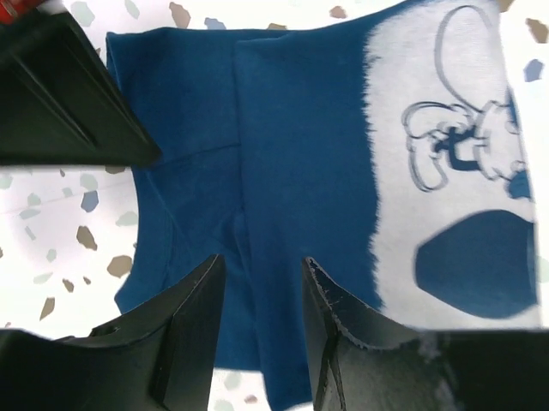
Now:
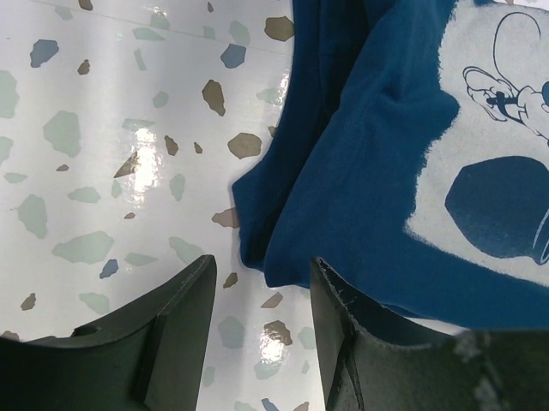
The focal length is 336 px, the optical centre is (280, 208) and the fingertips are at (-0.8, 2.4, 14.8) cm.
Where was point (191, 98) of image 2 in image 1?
[71, 246]
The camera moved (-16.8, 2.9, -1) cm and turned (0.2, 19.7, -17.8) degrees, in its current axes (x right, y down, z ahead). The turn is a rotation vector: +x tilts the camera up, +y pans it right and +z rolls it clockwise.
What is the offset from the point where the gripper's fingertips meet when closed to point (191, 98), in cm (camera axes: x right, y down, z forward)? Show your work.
Same point in image 1: (71, 246)
Lens distortion: small
Corrected for the turn = (71, 246) rotated by (-0.2, -19.7, 17.8) degrees = (-145, 149)
Disparity in x = -145 - 191 = -336 px
Pixels from centre = -145 - 280 = -425 px
Depth = (focal length * move right - pixels from centre * move ahead) / disparity = (336 * (-16.8) - (-425) * (-1)) / (-336) = (-5644.8 - 425) / (-336) = -6069.8 / (-336) = 18.1 cm
Right of the camera = (x - centre x) * depth / focal length = (191 - 280) * 18.1 / 336 = -4.8 cm
Down from the camera = (y - centre y) * depth / focal length = (98 - 208) * 18.1 / 336 = -5.9 cm
From the fingertips = (right, down, depth) - fingertips = (-4.8, -5.9, 18.1) - (-0.8, 2.4, 14.8) = (-4.0, -8.3, 3.3) cm
Between the fingers? no
